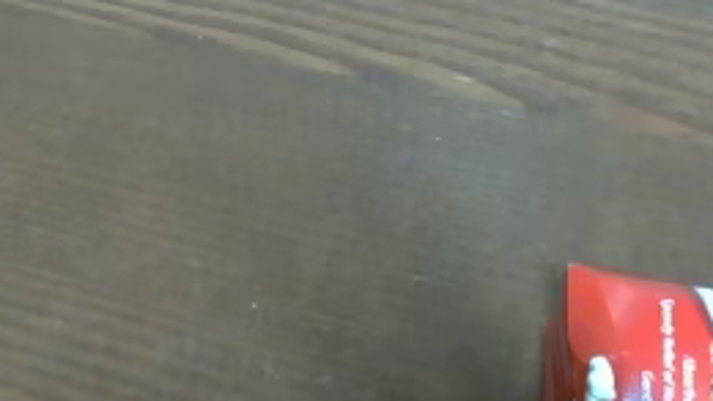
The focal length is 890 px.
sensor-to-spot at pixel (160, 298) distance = 25.7 cm
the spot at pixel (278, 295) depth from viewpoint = 25.7 cm
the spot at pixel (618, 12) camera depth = 34.2 cm
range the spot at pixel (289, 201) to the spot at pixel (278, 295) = 3.5 cm
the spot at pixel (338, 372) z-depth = 24.1 cm
